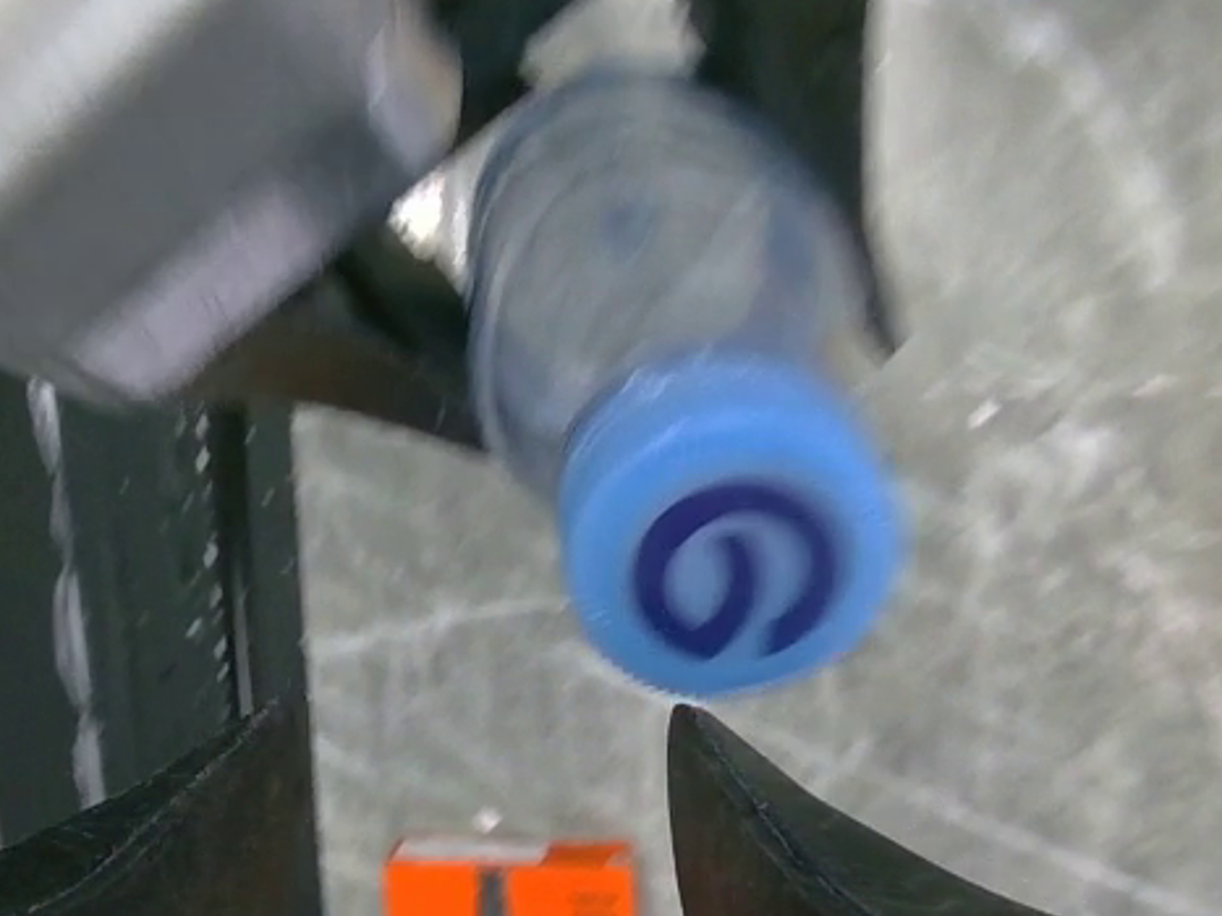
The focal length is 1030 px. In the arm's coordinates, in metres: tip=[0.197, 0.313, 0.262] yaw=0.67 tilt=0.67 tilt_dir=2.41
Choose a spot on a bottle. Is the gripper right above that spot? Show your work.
Bottle: pixel (663, 270)
Going straight down, the gripper lands at: (598, 515)
Gap right in the image ~ 0.024 m
Gap up in the image ~ 0.063 m
Image right, in the arm's axes = (cos(yaw), sin(yaw)) = (cos(0.67), sin(0.67)) = (0.784, 0.621)
Image up, in the arm's axes = (-sin(yaw), cos(yaw)) = (-0.621, 0.784)
Move = gap right * image right + gap up * image up = 0.024 * (0.784, 0.621) + 0.063 * (-0.621, 0.784) = (-0.020, 0.064) m
Target = tip + move = (0.197, 0.313) + (-0.020, 0.064) = (0.177, 0.377) m
Length of the move = sqrt((-0.020)**2 + 0.064**2) = 0.067 m
Lined up (within 0.02 m)? 0.067 >= 0.02, so no
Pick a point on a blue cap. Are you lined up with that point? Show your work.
Blue cap: pixel (733, 545)
Going straight down, the gripper lands at: (598, 515)
Gap right in the image ~ 0.032 m
Gap up in the image ~ 0.035 m, ignoring height (the point only appears below the landing spot because of the viewpoint)
Image right, in the arm's axes = (cos(yaw), sin(yaw)) = (cos(0.67), sin(0.67)) = (0.784, 0.621)
Image up, in the arm's axes = (-sin(yaw), cos(yaw)) = (-0.621, 0.784)
Move = gap right * image right + gap up * image up = 0.032 * (0.784, 0.621) + 0.035 * (-0.621, 0.784) = (0.003, 0.047) m
Target = tip + move = (0.197, 0.313) + (0.003, 0.047) = (0.200, 0.360) m
Length of the move = sqrt(0.003**2 + 0.047**2) = 0.047 m
Lined up (within 0.02 m)? 0.047 >= 0.02, so no
